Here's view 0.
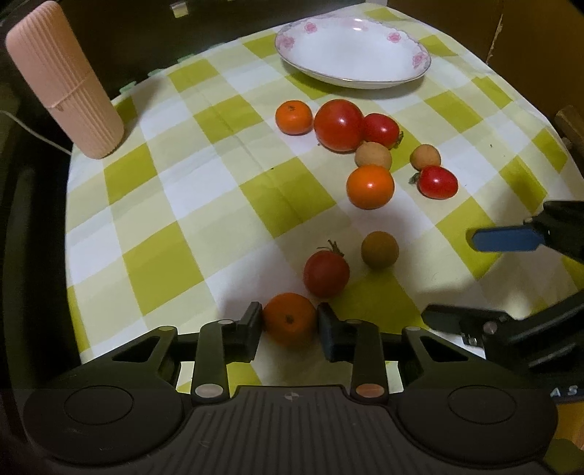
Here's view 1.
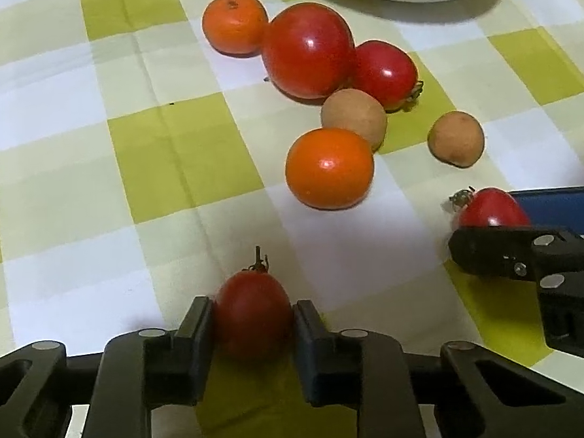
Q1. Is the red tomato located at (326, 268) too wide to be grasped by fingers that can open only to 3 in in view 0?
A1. no

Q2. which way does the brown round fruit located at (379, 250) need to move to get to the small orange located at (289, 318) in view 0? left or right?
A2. left

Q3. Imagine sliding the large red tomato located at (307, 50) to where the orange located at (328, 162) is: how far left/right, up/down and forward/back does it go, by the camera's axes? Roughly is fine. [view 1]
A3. 0 in to the right, then 2 in down, then 1 in back

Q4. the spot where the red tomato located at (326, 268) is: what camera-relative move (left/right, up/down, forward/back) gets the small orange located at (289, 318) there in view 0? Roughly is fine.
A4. 1 in to the right, then 1 in up, then 1 in forward

